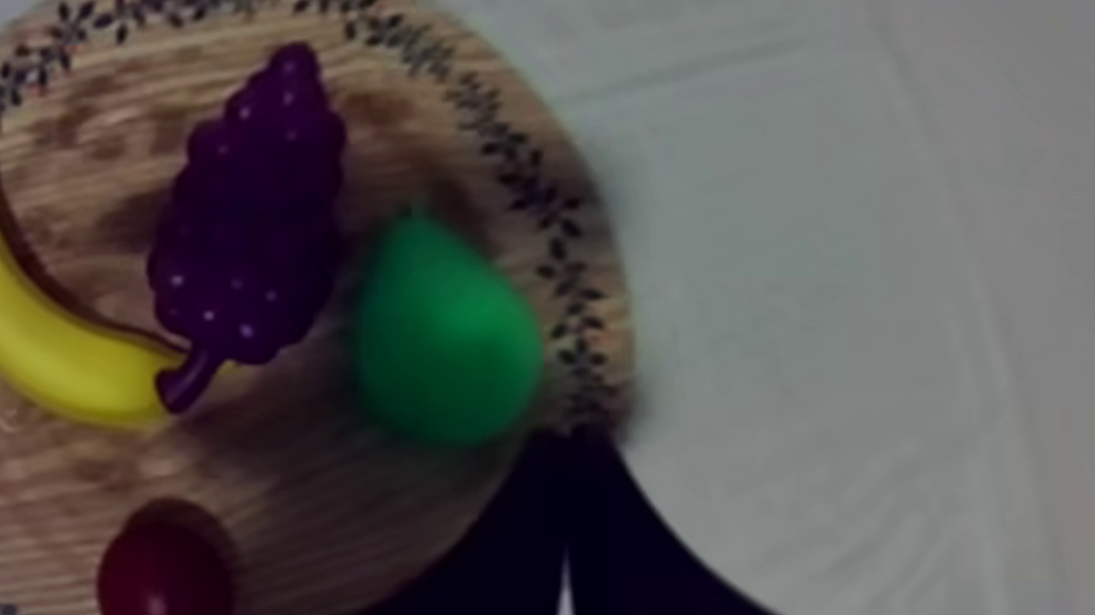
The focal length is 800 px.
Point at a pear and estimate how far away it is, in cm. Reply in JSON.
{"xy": [443, 338], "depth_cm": 23.5}
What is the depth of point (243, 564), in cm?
25.2
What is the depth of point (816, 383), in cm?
34.7
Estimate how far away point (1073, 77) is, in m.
0.34
